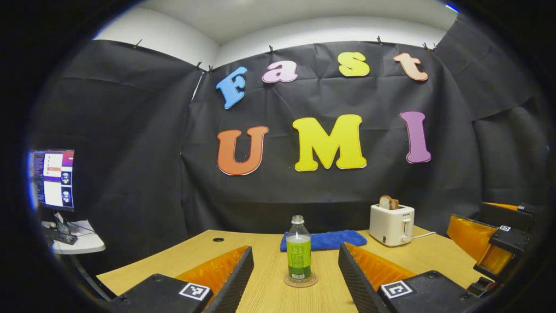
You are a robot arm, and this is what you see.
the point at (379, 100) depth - 746 mm
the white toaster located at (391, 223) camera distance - 450 mm
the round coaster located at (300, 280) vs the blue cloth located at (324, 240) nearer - the round coaster
